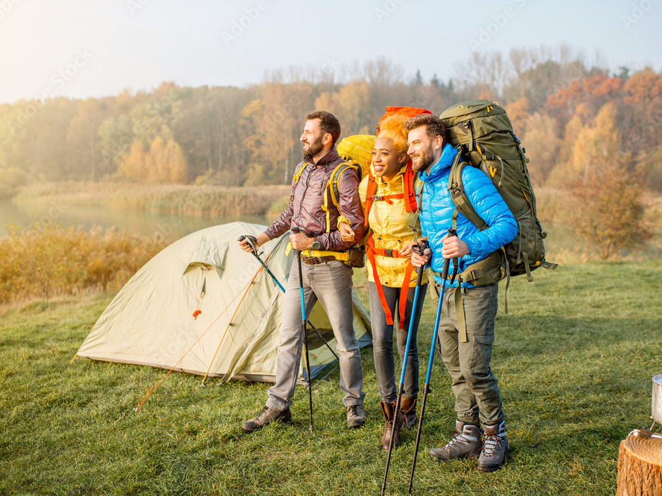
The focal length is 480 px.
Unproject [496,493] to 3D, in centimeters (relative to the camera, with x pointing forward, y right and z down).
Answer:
(250, 87, 129)

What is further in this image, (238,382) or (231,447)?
(238,382)

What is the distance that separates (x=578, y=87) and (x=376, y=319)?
48210 mm

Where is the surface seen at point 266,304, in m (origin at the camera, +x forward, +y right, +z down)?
(4.44, -0.60, 0.52)

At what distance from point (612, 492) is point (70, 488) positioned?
292 cm

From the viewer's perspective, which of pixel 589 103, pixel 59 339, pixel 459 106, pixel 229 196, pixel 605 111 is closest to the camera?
pixel 459 106

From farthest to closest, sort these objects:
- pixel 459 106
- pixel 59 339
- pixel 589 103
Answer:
1. pixel 589 103
2. pixel 59 339
3. pixel 459 106

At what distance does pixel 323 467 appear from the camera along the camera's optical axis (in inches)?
111

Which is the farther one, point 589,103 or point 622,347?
point 589,103

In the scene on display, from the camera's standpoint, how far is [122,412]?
3.66m

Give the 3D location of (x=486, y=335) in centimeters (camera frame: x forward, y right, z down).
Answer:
(254, 83, 46)

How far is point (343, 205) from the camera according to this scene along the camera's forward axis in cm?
303

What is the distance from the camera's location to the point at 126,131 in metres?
36.6

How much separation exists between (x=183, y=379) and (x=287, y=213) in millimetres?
1886

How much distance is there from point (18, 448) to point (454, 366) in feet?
9.33

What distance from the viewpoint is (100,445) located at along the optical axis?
3161 millimetres

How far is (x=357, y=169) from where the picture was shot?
10.4 feet

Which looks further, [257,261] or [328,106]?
[328,106]

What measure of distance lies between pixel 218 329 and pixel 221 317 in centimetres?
11

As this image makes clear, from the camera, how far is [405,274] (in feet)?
9.32

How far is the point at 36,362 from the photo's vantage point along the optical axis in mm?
4689

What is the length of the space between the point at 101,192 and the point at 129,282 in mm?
24553

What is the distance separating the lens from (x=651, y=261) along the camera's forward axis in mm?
11351
